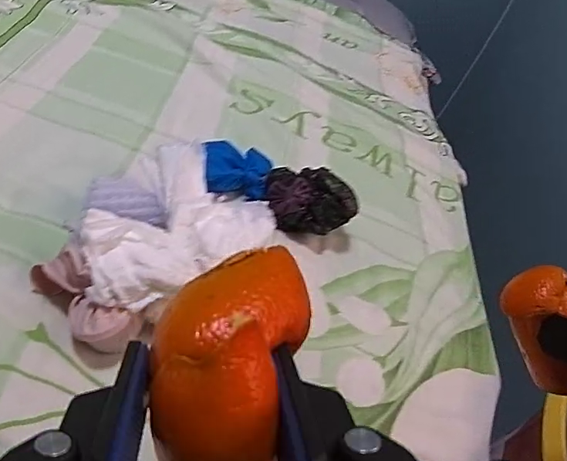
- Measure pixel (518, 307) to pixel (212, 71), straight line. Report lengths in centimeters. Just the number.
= 49.8
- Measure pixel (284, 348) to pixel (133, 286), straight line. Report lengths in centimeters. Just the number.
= 17.9
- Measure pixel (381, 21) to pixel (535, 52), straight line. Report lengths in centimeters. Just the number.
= 49.5
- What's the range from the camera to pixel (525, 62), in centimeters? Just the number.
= 126.3
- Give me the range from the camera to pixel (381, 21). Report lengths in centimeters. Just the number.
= 122.6
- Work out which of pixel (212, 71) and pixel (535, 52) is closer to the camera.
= pixel (212, 71)
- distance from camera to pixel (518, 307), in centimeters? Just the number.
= 19.3
